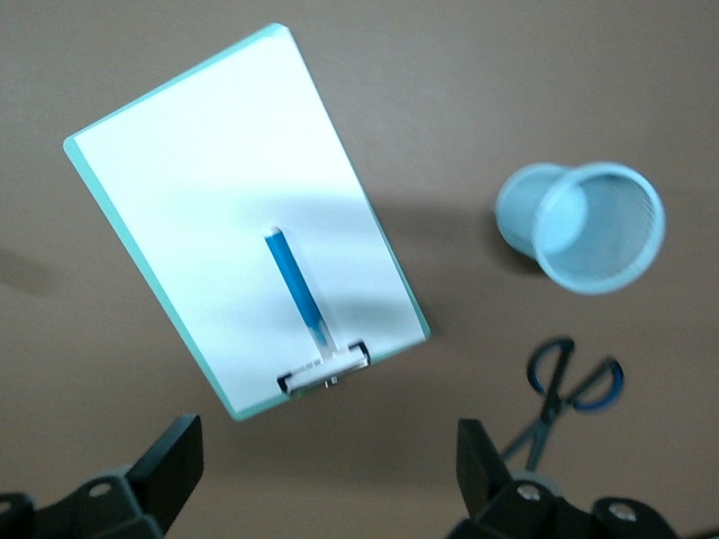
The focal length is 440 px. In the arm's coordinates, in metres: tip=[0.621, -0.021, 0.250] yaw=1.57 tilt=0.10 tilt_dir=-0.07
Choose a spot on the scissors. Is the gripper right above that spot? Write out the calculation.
Scissors: pixel (551, 404)
Going straight down, the gripper lands at: (349, 277)
Offset right in the picture ≈ 0.203 m
Offset up in the picture ≈ -0.137 m
Picture right, in the arm's axes = (cos(yaw), sin(yaw)) = (cos(1.57), sin(1.57)) = (0.001, 1.000)
Picture up, in the arm's axes = (-sin(yaw), cos(yaw)) = (-1.000, 0.001)
Move = offset right × picture right + offset up × picture up = 0.203 × (0.001, 1.000) + (-0.137) × (-1.000, 0.001) = (0.137, 0.203) m
New position = tip + move = (0.621, -0.021) + (0.137, 0.203) = (0.758, 0.182) m
Length of the move = √(0.137² + 0.203²) = 0.245 m
Lined up (within 0.02 m)? 0.245 ≥ 0.02, so no
